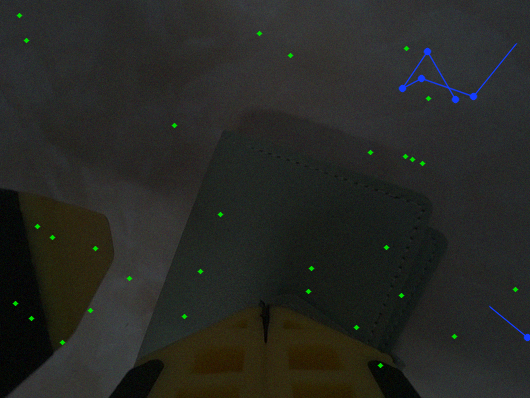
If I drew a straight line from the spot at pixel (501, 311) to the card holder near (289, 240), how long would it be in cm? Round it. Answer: They're about 7 cm apart.
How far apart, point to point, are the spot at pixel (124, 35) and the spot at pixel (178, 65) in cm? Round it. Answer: Roughly 3 cm.
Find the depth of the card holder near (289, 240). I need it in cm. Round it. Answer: Approximately 10 cm.
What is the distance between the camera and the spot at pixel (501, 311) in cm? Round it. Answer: Somewhere near 10 cm.
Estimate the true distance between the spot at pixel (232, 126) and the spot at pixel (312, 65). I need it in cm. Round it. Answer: Looks like 4 cm.
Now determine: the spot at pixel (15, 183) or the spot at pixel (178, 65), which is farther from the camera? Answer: The spot at pixel (15, 183) is further.
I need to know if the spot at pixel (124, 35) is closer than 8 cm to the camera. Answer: Nope.
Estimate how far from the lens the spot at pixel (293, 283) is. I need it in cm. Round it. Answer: 10 cm or so.
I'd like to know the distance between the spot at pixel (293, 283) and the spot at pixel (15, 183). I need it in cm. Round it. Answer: About 15 cm apart.
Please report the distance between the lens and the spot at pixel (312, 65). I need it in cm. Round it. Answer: 12 cm.
